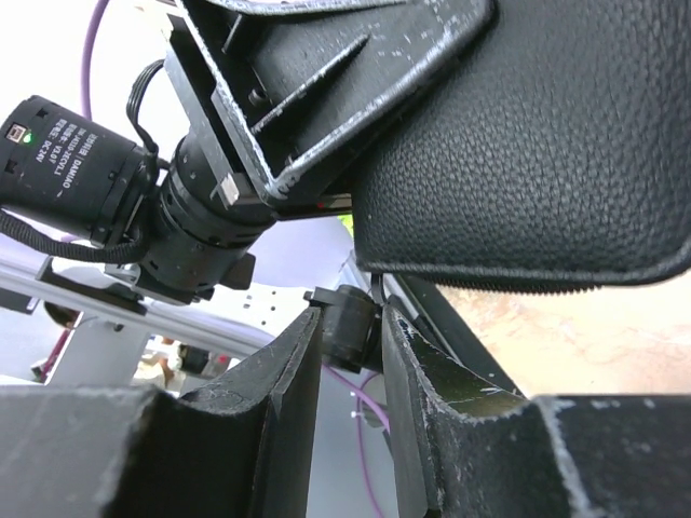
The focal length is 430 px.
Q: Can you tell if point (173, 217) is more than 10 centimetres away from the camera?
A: yes
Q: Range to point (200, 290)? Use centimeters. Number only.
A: 24.5
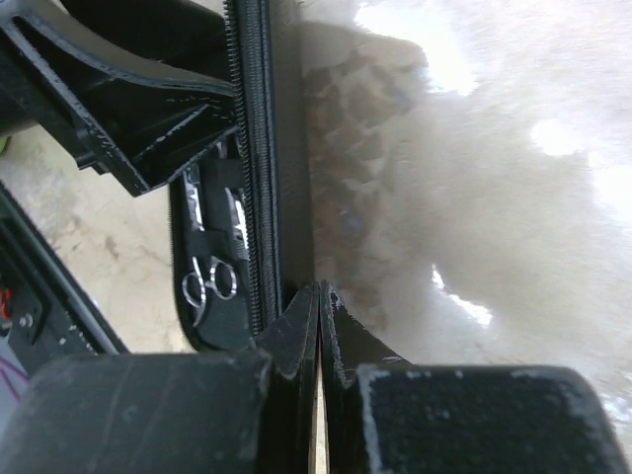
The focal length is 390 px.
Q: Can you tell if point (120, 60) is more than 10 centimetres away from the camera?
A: yes
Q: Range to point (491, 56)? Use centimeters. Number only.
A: 17.7
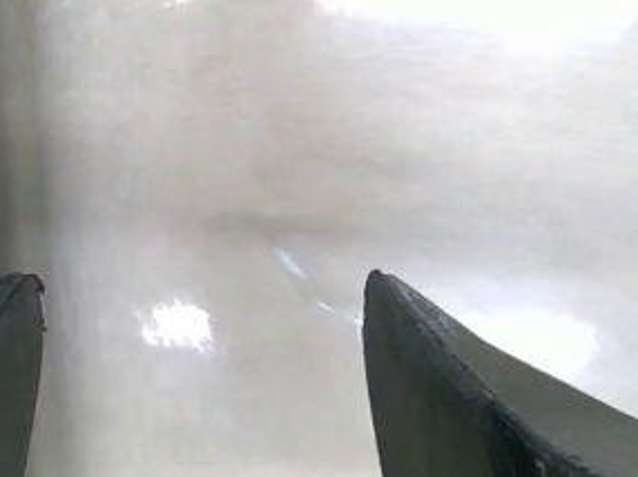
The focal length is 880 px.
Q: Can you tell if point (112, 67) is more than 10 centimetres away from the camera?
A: yes
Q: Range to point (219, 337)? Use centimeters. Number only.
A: 22.4
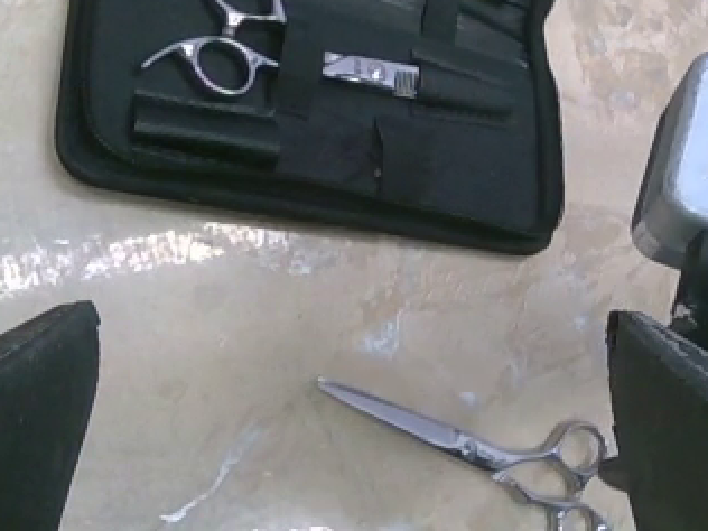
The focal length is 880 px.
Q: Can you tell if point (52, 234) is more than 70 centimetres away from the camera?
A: no
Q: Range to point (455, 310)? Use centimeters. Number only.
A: 36.9
